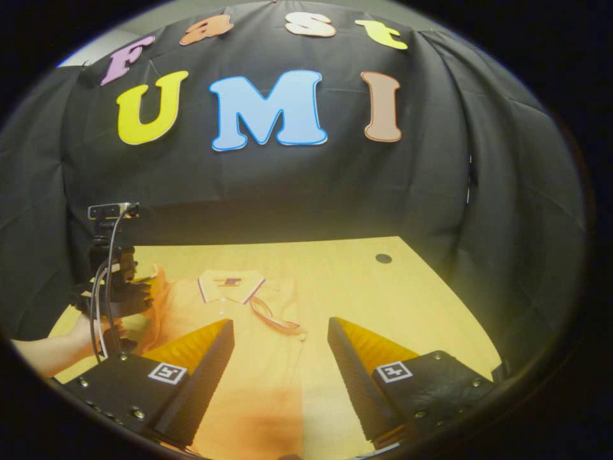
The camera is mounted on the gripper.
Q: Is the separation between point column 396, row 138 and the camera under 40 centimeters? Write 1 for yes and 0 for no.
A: 0
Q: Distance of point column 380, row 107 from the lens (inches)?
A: 20.3 inches
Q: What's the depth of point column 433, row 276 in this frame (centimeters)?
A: 49.2 centimeters
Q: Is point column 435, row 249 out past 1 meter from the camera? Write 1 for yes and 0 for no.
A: 0
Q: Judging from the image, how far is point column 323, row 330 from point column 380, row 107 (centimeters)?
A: 71.9 centimeters
